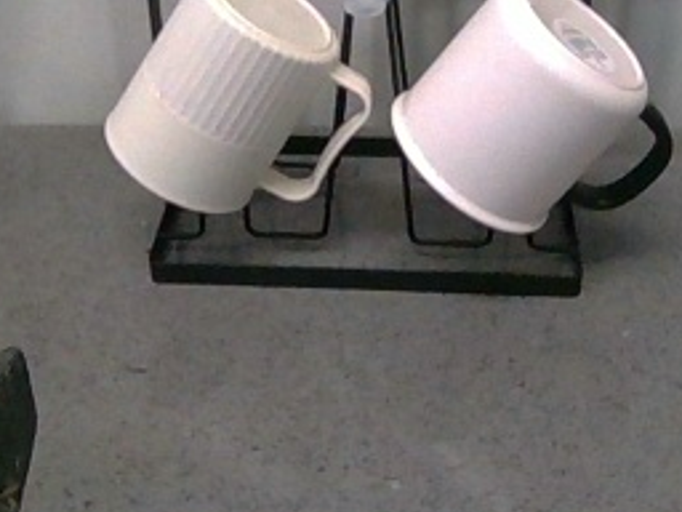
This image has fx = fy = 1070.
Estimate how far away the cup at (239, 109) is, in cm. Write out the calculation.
Actual size ≈ 11.6 cm
Opposite edges: (177, 203), (310, 3)
Apparent size = √((310 - 177)² + (203 - 3)²) = 240 px
Depth = focal length × actual size / apparent size = 1070 × 11.6 / 240 = 51.7 cm
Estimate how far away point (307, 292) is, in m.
0.554
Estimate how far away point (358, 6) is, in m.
0.497
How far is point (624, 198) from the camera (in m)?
0.533
